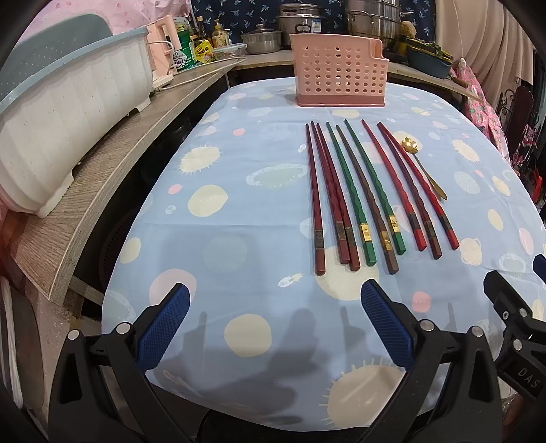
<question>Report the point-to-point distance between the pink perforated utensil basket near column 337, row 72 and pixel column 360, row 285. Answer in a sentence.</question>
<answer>The real-world distance between the pink perforated utensil basket near column 337, row 72 and pixel column 360, row 285 is approximately 35.2cm.</answer>
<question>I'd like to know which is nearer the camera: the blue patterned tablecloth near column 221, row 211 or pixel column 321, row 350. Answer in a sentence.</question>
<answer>Comparing how far the blue patterned tablecloth near column 221, row 211 and pixel column 321, row 350 are from the camera, the nearer is pixel column 321, row 350.</answer>
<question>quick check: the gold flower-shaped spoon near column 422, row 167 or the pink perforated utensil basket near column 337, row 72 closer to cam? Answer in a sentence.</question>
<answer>Between the gold flower-shaped spoon near column 422, row 167 and the pink perforated utensil basket near column 337, row 72, the lens is nearest to the gold flower-shaped spoon.</answer>
